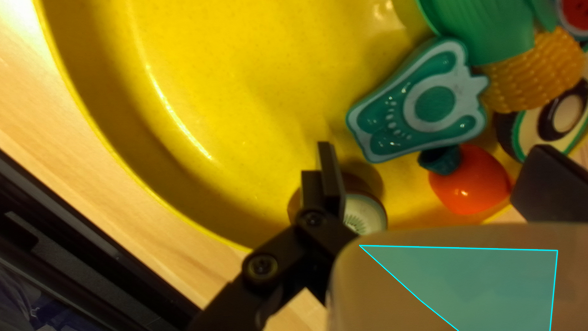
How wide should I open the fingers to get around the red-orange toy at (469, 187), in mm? 32 mm
